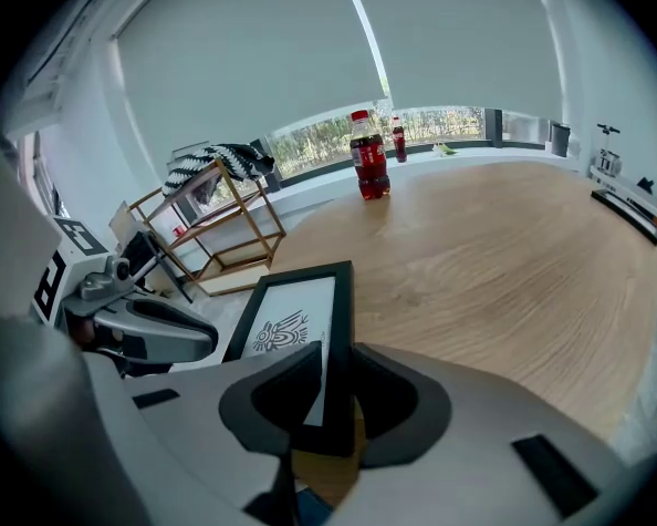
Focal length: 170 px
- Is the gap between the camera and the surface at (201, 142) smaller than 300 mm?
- No
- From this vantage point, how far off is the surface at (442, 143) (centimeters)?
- 86.7 cm
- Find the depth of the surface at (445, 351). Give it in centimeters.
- 9.3 cm
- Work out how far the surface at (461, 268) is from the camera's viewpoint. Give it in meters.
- 0.136 m
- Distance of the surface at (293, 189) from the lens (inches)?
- 39.8 in
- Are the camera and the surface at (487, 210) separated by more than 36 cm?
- No
